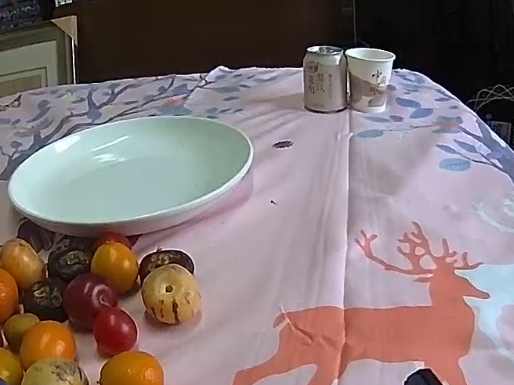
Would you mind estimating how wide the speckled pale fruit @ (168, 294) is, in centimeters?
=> 3.8 centimeters
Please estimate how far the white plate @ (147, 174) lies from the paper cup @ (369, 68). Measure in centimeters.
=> 34.5 centimeters
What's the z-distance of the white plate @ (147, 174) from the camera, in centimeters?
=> 52.3 centimeters
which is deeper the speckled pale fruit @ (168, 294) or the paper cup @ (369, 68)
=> the paper cup
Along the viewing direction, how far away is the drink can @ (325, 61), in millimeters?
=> 630 millimeters
